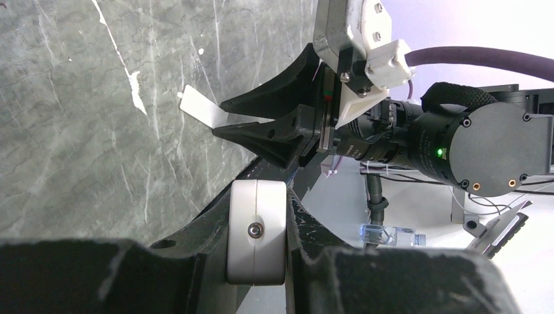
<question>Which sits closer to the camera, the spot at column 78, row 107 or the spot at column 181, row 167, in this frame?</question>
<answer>the spot at column 78, row 107</answer>
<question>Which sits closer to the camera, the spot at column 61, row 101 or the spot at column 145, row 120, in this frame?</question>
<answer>the spot at column 61, row 101</answer>
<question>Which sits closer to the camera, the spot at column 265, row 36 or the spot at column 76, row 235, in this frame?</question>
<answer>the spot at column 76, row 235</answer>
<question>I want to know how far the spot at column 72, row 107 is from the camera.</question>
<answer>around 171 mm</answer>
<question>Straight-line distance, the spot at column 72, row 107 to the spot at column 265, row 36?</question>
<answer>around 262 mm</answer>
